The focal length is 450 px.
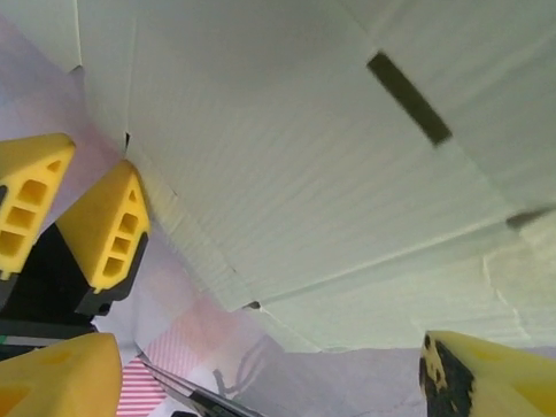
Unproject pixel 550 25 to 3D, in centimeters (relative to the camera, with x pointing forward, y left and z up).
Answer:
(7.6, -4.6, 3.1)

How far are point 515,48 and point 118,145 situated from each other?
0.210 m

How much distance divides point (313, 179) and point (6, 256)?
0.135 m

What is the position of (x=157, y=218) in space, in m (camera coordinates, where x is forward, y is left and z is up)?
(0.264, 0.071, -0.006)

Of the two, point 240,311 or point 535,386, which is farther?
point 240,311

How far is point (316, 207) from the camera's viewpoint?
5.90 inches

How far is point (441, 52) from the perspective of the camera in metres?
0.091

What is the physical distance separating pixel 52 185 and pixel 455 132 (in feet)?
0.554

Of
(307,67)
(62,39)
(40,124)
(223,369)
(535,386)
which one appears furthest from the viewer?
(223,369)

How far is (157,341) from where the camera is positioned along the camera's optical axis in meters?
0.516

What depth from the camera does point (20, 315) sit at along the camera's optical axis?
0.670 ft

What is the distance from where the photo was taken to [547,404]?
2.92 inches

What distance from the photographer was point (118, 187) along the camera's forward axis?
230mm

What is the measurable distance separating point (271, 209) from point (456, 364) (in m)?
0.100

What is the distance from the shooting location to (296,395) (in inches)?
11.14

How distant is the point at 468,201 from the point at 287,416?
0.264 meters

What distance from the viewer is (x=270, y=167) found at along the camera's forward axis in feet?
0.507

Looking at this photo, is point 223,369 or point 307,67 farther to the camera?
point 223,369

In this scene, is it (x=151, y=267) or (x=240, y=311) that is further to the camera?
(x=151, y=267)

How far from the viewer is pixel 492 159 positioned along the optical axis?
9.8 centimetres

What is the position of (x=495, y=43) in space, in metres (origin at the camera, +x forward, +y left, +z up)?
(0.083, -0.040, 0.031)

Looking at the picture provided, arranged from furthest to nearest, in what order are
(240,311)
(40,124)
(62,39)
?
(40,124), (240,311), (62,39)

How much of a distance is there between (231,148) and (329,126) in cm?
5.1
